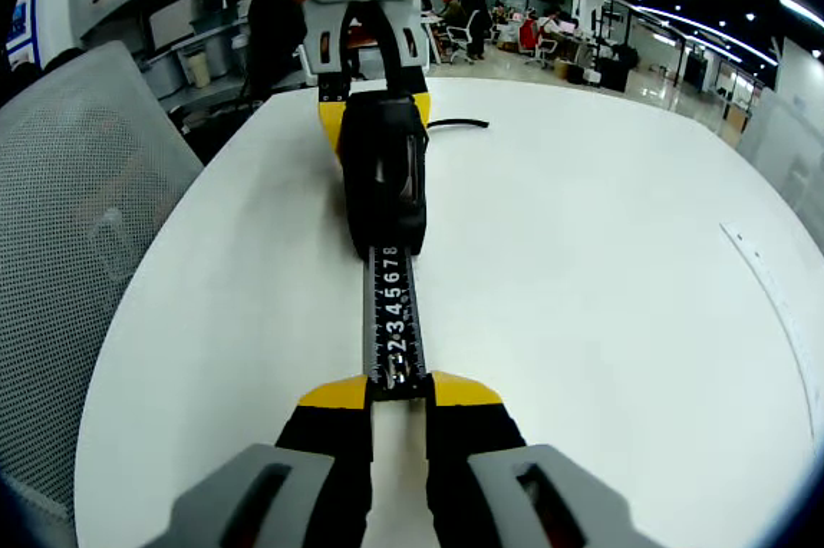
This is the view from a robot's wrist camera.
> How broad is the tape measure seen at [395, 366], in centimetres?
2.3 cm.
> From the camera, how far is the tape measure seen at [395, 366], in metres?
0.117 m.
